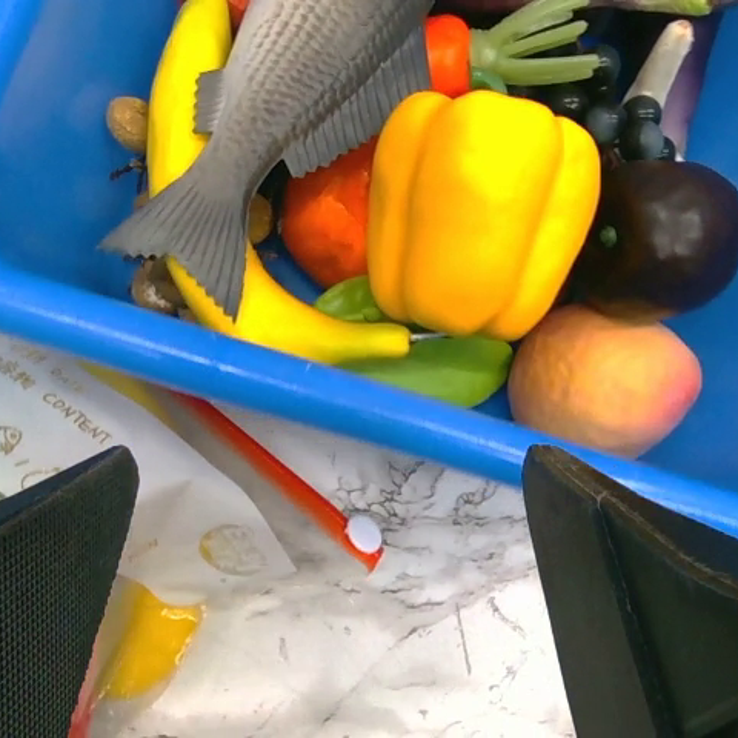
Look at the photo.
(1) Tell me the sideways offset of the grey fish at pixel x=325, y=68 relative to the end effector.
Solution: 5 millimeters left
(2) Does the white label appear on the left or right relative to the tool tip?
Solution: left
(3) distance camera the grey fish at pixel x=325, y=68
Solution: 241 millimeters
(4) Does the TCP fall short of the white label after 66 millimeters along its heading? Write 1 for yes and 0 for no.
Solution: 0
